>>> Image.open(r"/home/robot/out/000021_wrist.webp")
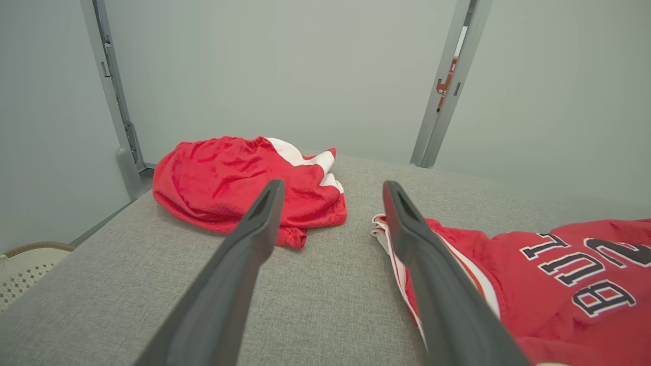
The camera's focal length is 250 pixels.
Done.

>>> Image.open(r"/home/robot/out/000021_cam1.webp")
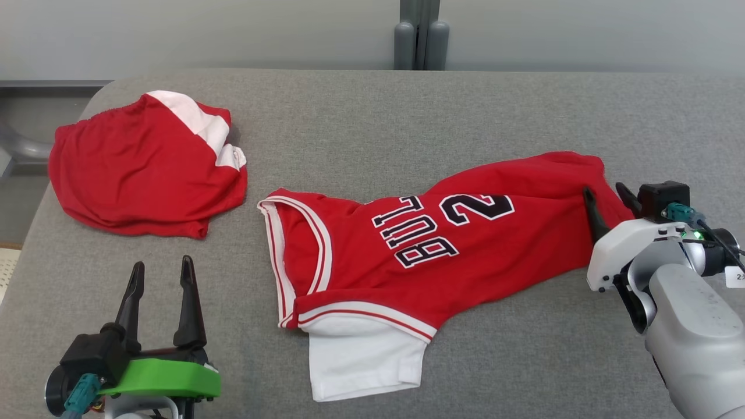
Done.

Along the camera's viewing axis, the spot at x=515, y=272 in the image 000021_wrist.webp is 205 millimeters out.
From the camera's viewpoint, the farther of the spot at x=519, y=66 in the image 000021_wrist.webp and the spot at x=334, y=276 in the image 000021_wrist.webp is the spot at x=519, y=66 in the image 000021_wrist.webp.
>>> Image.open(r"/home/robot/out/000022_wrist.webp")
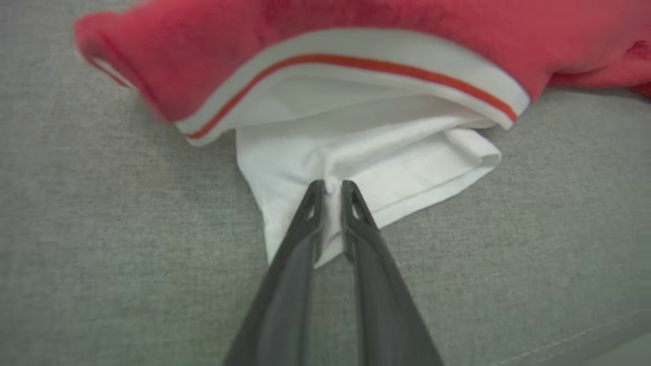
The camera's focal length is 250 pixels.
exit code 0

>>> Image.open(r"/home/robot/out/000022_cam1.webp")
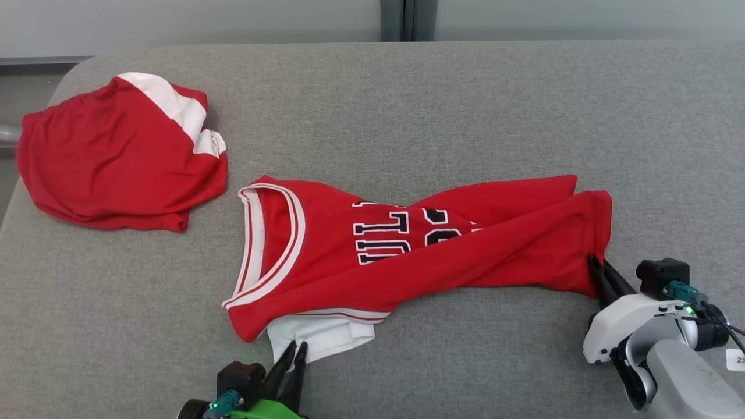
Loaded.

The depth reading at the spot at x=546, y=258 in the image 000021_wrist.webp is 222 millimeters.
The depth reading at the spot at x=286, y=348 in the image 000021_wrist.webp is 183 millimeters.
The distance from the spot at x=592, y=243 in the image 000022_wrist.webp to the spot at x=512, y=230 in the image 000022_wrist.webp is 52 millimeters.
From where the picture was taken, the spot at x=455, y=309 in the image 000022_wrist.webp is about 98 millimeters away.
